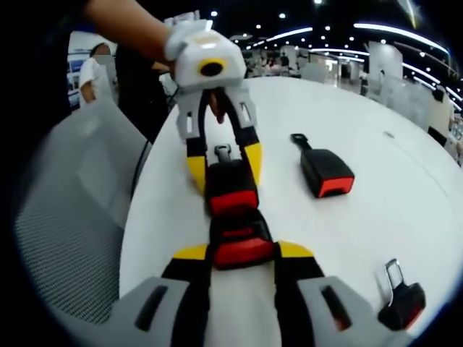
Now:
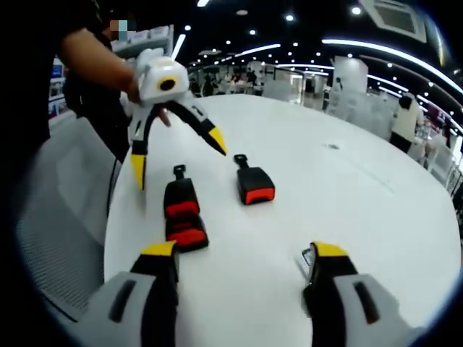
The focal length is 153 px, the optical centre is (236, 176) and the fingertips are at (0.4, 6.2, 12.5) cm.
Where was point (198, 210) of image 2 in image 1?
[257, 202]
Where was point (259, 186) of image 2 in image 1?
[337, 175]
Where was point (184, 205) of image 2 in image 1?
[237, 196]
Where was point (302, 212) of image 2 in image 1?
[380, 211]
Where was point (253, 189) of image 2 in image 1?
[330, 178]
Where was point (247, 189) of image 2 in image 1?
[323, 177]
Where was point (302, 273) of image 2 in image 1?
[380, 293]
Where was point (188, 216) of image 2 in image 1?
[245, 213]
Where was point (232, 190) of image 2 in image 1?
[297, 177]
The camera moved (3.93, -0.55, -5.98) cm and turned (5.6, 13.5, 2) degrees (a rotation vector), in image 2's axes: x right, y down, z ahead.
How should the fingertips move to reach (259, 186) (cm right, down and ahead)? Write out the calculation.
Match in image 1: (337, 175)
Lens distortion: too large to triangulate
Depth ≈ 21.5 cm
Right of the camera = (x − centre x) × depth ÷ focal length = (259 − 236) × 21.5 ÷ 153 = 3.2 cm
Down from the camera = (y − centre y) × depth ÷ focal length = (186 − 176) × 21.5 ÷ 153 = 1.4 cm
From the fingertips = (right, down, depth) − fingertips = (3.2, 1.4, 21.5) − (0.4, 6.2, 12.5) = (2.8, -4.8, 9.0) cm
Is that point where the fingertips would close? no
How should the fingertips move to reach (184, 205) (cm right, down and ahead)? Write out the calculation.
Match in image 1: (237, 196)
Lens distortion: too large to triangulate
Depth ≈ 18.6 cm
Right of the camera ≈ -6.8 cm
Down from the camera ≈ 3.7 cm
From the fingertips = (right, down, depth) − fingertips = (-6.8, 3.7, 18.6) − (0.4, 6.2, 12.5) = (-7.2, -2.5, 6.1) cm
Is that point where the fingertips would close? no
